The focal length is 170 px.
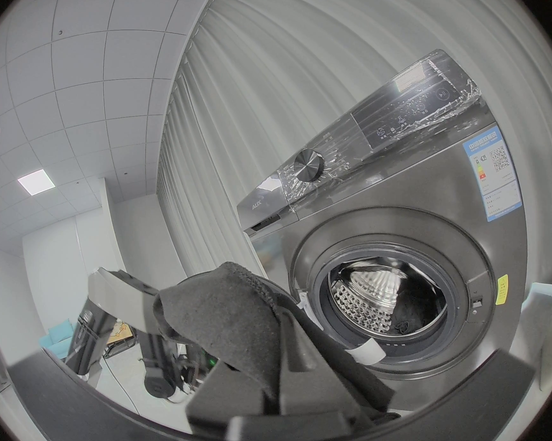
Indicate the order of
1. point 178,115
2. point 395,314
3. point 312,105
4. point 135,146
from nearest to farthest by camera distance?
1. point 395,314
2. point 312,105
3. point 178,115
4. point 135,146

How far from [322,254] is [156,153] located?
12.681 feet

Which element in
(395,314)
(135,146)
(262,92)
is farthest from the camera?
(135,146)

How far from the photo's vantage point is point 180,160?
77.24 inches

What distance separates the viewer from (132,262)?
2.862 metres

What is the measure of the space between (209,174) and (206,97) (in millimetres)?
712

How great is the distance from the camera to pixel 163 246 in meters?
3.378

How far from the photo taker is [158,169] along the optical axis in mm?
3363

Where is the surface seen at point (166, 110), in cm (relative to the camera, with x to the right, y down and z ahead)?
(-173.5, -178.7, 203.4)

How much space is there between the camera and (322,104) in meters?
0.652

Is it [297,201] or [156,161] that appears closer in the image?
[297,201]

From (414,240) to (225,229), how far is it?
1.402m

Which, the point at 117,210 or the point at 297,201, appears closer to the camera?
the point at 297,201

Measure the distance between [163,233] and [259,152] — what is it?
371.6cm

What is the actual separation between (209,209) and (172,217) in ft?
6.907

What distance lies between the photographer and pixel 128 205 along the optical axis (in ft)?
10.754

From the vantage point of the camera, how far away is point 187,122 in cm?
158.5

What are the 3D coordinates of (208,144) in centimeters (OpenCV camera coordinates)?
(-58.5, -67.3, 131.1)

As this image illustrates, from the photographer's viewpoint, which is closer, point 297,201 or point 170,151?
point 297,201

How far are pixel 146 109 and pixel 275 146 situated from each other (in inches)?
97.72

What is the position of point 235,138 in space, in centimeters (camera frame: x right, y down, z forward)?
(-27.2, -56.5, 105.0)

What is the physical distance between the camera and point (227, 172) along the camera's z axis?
1.205m

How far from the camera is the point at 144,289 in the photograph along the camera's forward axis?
20.6cm
